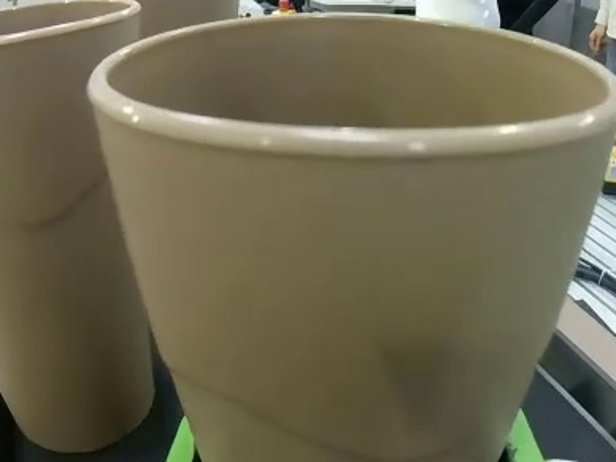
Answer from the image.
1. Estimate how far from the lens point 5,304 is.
163 millimetres
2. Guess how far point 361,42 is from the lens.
112 millimetres
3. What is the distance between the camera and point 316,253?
58 millimetres
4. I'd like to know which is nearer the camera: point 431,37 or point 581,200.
point 581,200
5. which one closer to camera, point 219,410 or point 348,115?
point 219,410
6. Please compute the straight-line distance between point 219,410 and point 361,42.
76 millimetres
